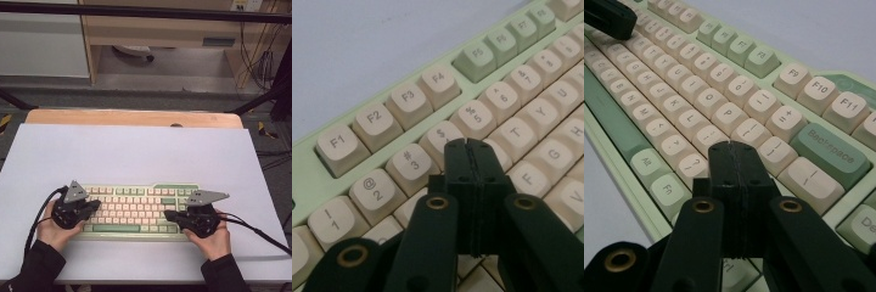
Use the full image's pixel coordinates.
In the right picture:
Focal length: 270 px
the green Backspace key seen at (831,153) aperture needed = 1.8 cm.
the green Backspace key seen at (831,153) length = 3.6 cm.
